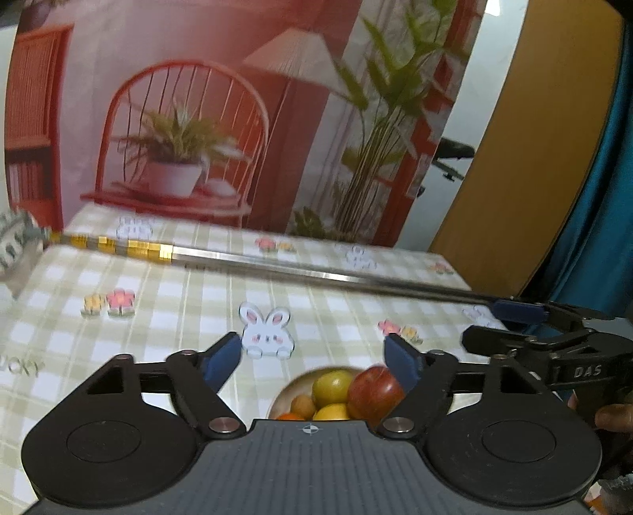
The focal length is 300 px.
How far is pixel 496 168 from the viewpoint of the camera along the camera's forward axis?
615mm

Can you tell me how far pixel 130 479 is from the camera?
0.036 meters

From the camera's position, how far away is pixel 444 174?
1.000 meters

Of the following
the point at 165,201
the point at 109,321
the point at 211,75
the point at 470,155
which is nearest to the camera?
the point at 109,321

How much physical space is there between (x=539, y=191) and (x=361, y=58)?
1.803ft

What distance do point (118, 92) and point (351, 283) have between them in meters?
0.635

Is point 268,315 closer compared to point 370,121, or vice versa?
point 268,315

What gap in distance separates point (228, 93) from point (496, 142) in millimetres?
664

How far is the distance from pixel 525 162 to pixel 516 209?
0.418ft

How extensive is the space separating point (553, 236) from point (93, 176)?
1.150m

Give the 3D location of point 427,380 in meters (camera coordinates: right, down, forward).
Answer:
(0.035, 0.034, 0.079)

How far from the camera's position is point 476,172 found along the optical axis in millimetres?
659

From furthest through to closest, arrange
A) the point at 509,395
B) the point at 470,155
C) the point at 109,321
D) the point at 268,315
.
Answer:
1. the point at 470,155
2. the point at 268,315
3. the point at 109,321
4. the point at 509,395

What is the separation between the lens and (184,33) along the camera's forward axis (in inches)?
16.83

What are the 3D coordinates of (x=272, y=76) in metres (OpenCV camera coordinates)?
(-0.080, -0.421, 0.547)

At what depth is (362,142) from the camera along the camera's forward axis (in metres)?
0.711

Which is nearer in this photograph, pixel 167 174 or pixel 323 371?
pixel 323 371

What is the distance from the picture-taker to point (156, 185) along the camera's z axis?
2.028 feet

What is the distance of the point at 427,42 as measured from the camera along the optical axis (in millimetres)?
565

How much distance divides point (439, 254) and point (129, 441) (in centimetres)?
84.8

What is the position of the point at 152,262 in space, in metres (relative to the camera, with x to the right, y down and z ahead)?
(-0.240, -0.008, 0.404)

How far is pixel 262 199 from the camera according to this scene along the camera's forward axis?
0.736 meters

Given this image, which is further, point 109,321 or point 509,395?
point 109,321
